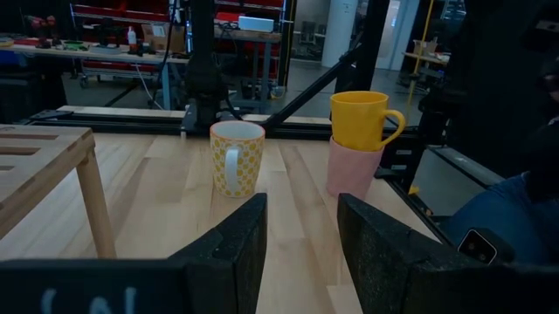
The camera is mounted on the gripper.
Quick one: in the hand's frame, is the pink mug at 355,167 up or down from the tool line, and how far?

down: 0.111 m

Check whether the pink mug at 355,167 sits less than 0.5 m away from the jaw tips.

yes

